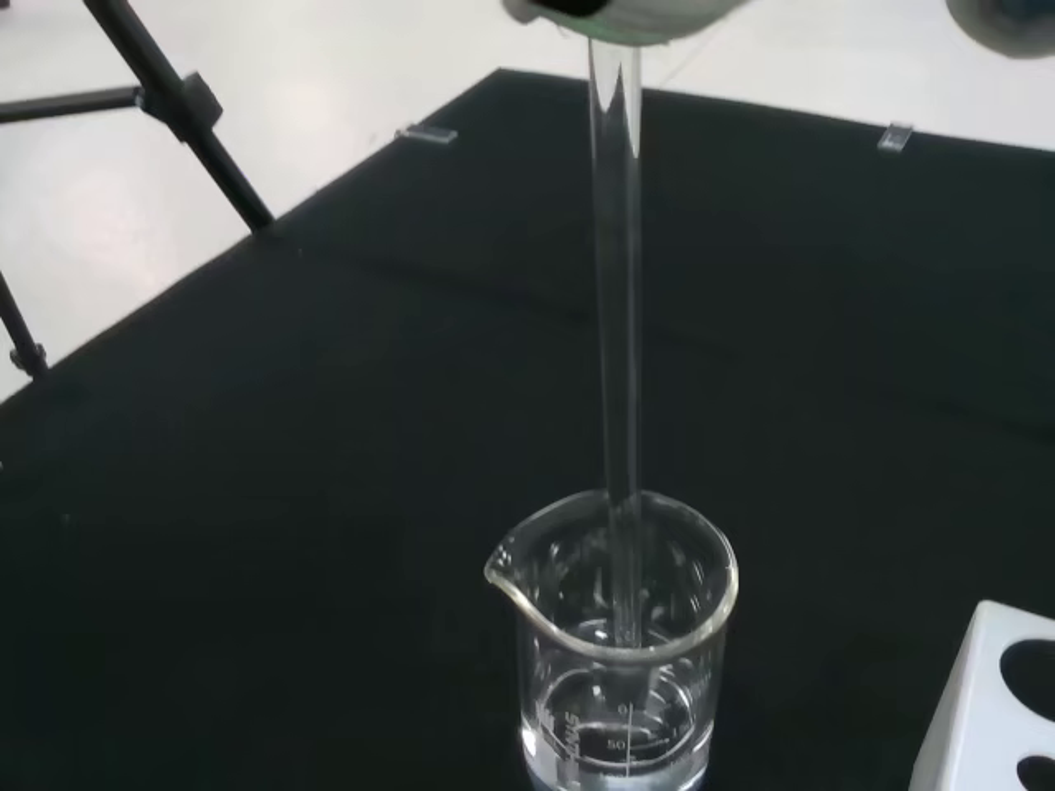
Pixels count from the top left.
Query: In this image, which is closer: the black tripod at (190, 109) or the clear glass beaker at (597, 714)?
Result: clear glass beaker
